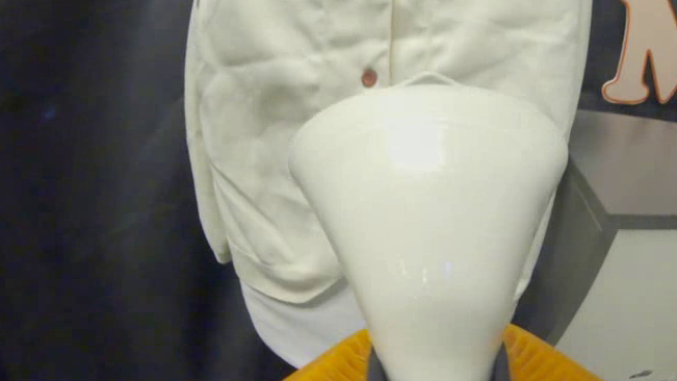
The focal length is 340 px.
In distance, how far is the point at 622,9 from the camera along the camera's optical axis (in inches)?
11.72

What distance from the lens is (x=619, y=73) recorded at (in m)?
0.359

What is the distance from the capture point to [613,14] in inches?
12.17

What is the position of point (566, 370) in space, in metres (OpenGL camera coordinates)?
(0.065, -0.069, -0.074)

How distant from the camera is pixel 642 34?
305mm

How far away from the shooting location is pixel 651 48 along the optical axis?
30.9 centimetres

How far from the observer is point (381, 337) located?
0.102 m

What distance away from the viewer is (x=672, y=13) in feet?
0.831

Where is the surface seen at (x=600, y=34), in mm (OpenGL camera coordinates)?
(376, 281, -339)

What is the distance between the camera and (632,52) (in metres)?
0.329

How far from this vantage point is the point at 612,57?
1.153ft

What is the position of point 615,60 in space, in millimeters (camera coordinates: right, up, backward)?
(413, 240, -351)
